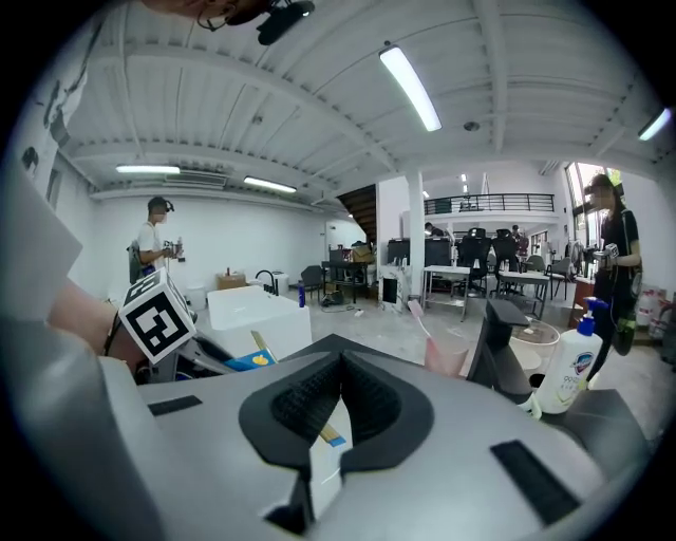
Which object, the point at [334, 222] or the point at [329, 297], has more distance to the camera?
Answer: the point at [334, 222]
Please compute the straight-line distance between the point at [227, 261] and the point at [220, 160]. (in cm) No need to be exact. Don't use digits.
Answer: two hundred sixty-seven centimetres
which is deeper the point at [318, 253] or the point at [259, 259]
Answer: the point at [318, 253]
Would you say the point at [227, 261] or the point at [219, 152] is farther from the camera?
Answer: the point at [227, 261]
